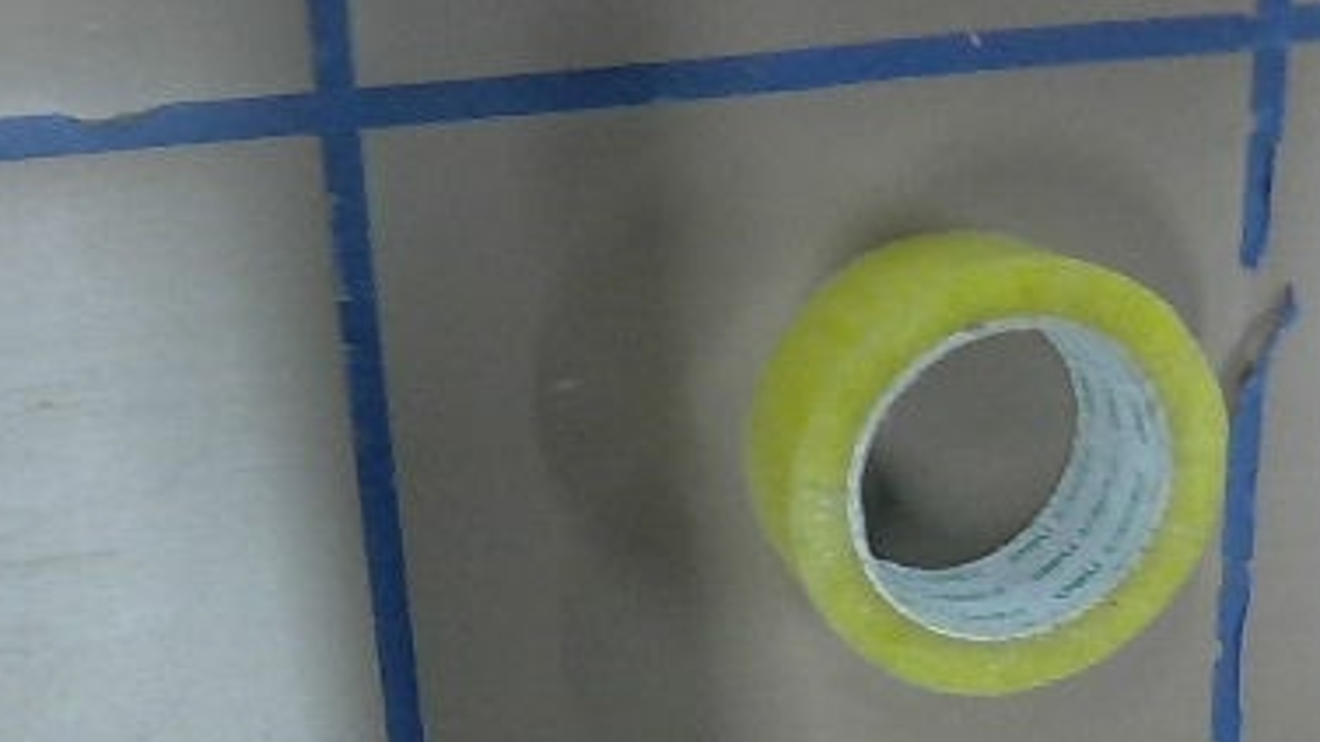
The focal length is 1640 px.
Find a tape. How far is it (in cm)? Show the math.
Position in the image: (1017, 617)
Edges: (859, 263), (1122, 643)
Size in the image = sqrt((1122 - 859)**2 + (643 - 263)**2) = 462 px
True size ~ 11.7 cm
Distance = focal length * true size / size in the image = 1640 * 11.7 / 462 = 41.5 cm
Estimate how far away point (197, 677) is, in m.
0.43
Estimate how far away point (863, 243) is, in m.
0.42
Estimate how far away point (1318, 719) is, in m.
0.49
